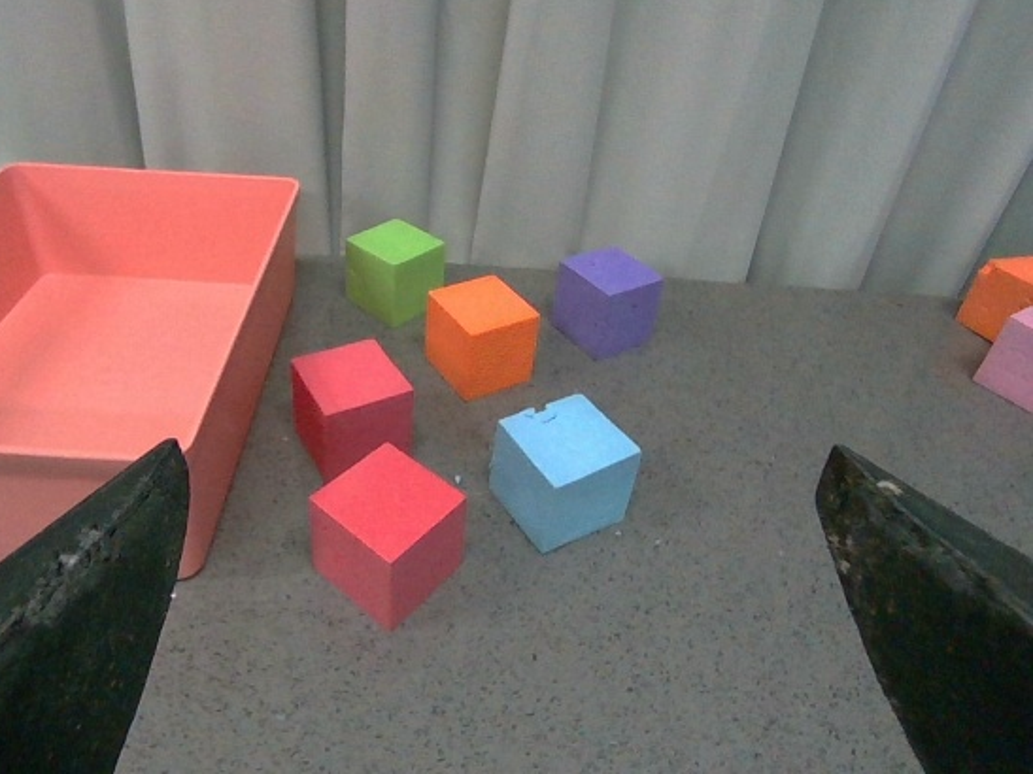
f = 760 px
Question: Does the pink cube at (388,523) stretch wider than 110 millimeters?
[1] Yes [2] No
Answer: 2

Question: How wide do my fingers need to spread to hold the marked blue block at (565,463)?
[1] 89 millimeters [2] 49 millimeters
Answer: 1

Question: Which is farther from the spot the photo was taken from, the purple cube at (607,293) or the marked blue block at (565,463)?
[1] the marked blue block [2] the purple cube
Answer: 2

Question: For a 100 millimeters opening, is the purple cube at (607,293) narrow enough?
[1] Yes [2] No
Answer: 1

